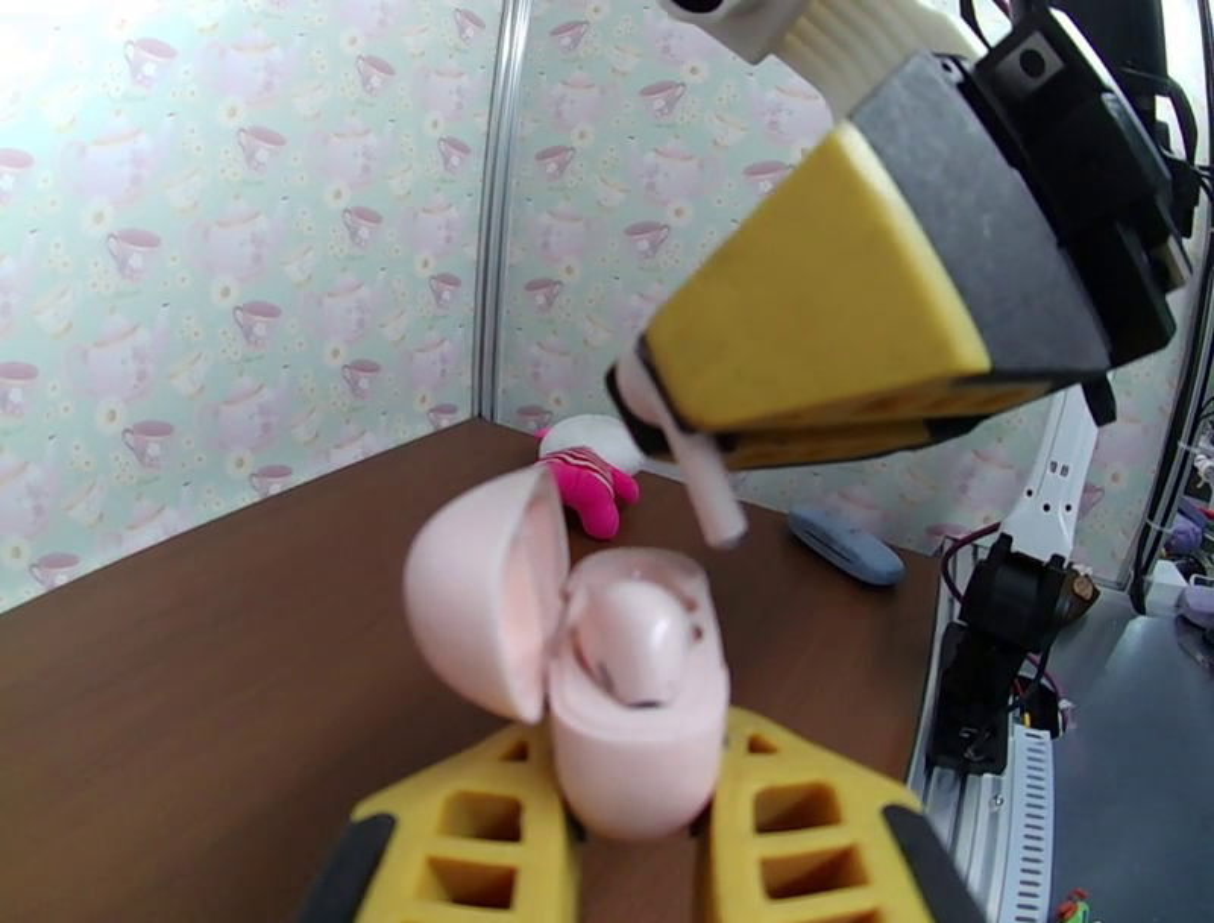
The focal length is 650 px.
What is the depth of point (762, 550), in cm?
68.0
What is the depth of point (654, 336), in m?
0.078
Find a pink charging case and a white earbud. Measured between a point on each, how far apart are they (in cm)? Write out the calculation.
Pink charging case: at (490, 585), depth ≈ 6.4 cm
White earbud: at (630, 629), depth ≈ 6.5 cm
Gap in the image plane ≈ 1.5 cm
Depth gap = 6.5 - 6.4 = 0.1 cm
Distance = sqrt(gap in the image plane^2 + depth gap^2) = sqrt(1.5^2 + 0.1^2) = 1.5 cm
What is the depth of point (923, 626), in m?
0.551
